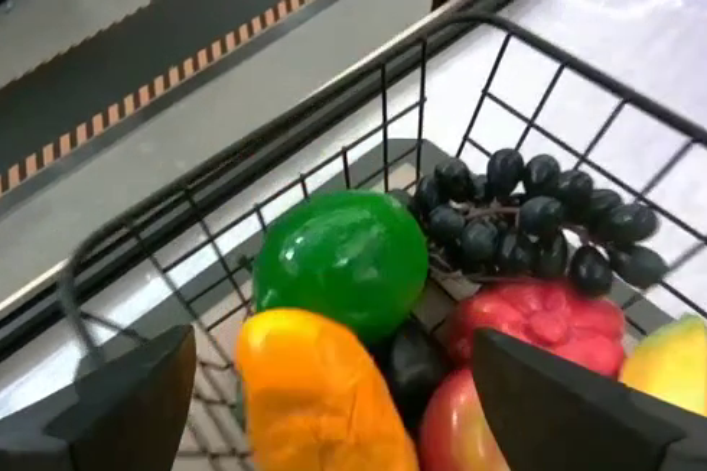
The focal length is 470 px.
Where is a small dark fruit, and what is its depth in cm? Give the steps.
Position in the image: (592, 272)
Edges: (590, 246), (590, 296)
Size in pixels = 296 - 246 = 50 px
Actual size ~ 2.2 cm
Depth = focal length * actual size / size in pixels = 470 * 2.2 / 50 = 20.7 cm
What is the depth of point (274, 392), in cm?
13.5
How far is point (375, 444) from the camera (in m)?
0.136
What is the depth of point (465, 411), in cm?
15.8
